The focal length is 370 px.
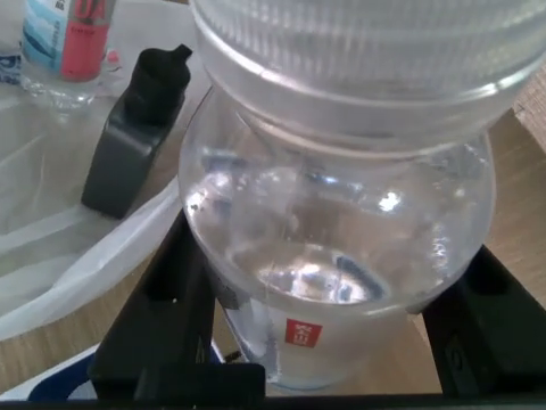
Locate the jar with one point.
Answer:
[340,216]

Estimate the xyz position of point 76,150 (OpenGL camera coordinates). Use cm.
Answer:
(-16.6, 4.6, -31.4)

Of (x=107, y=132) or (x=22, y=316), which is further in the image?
(x=107, y=132)

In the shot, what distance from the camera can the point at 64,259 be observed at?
26.4 cm

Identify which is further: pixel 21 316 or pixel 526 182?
pixel 526 182

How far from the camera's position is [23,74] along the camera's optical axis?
29.9 cm

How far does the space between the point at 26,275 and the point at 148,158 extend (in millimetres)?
109

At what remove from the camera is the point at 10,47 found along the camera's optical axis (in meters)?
0.293

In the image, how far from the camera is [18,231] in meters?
0.259

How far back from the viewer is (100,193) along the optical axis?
28.5 centimetres

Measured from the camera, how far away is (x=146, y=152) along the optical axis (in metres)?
0.254

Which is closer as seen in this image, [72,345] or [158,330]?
[158,330]

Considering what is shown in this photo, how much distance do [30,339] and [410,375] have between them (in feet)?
1.038

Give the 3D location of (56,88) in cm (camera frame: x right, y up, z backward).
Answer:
(-17.8, 9.6, -30.4)

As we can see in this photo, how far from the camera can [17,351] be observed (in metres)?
0.218

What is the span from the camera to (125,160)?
260 millimetres

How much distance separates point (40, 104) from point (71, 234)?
12.0 cm

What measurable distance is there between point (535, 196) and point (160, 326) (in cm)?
32.3
